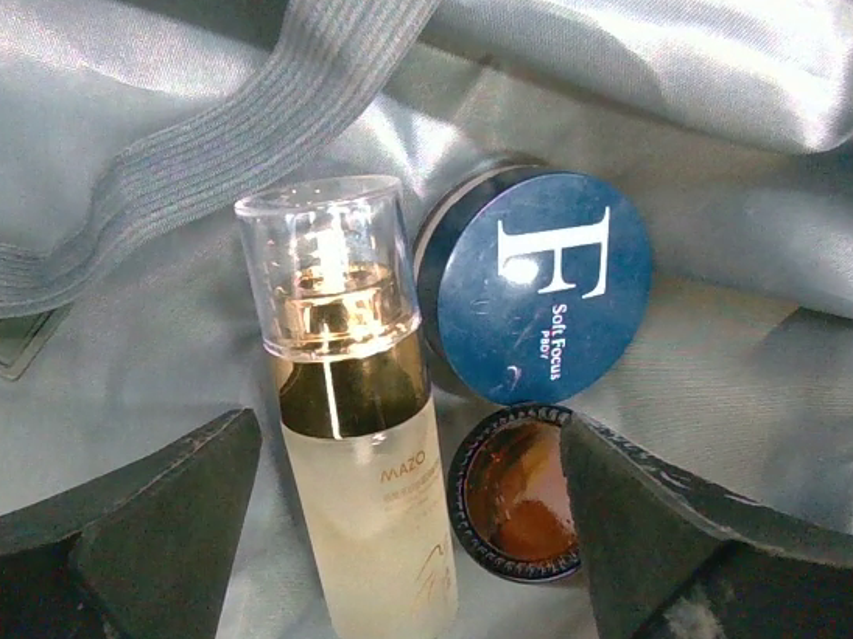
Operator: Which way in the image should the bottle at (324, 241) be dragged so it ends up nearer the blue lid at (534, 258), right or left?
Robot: right
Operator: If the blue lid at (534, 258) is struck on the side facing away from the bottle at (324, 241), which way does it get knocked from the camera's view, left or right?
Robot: left
